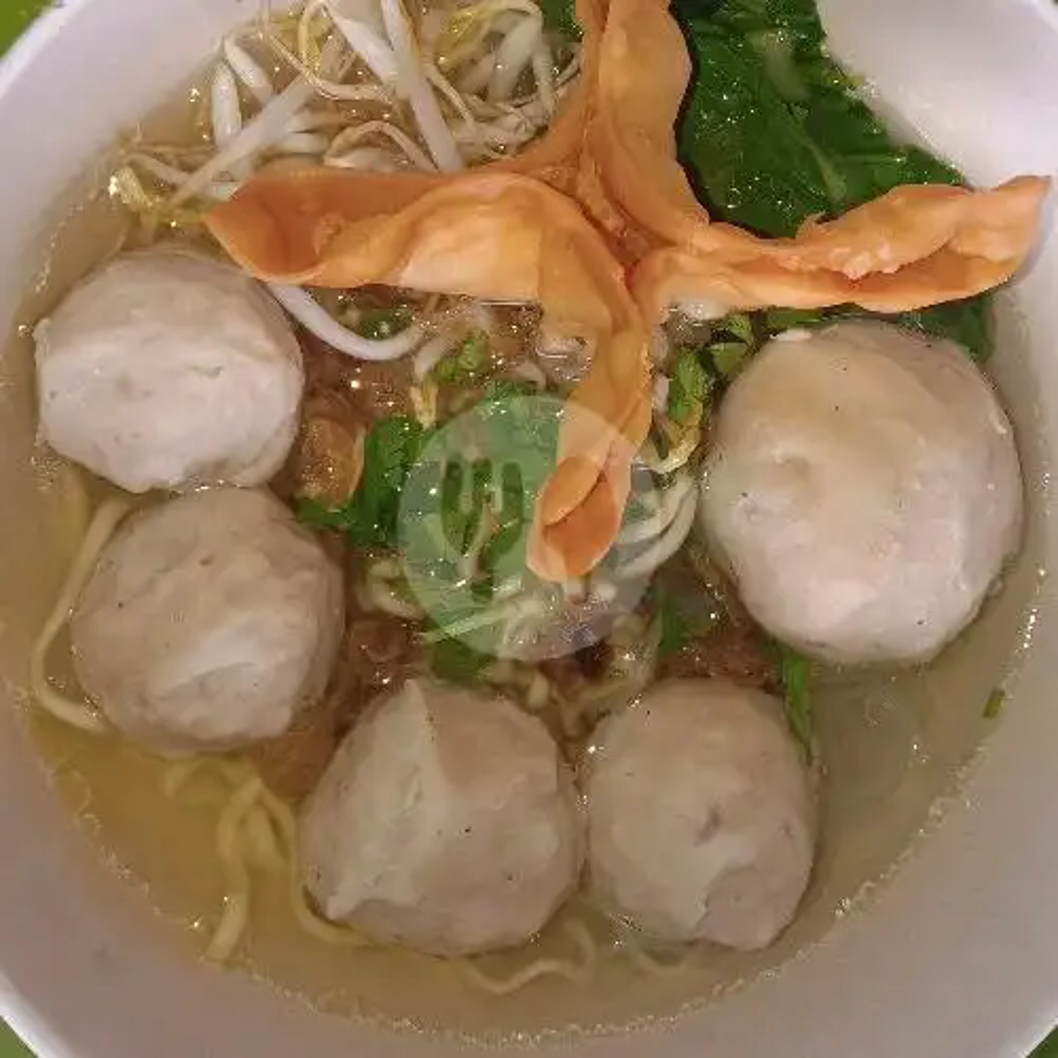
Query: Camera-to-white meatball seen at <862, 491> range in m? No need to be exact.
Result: Roughly 0.29 m.
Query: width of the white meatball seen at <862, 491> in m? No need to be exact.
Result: Roughly 0.04 m.
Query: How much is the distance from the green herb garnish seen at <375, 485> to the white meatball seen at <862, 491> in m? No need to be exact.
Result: Roughly 0.07 m.
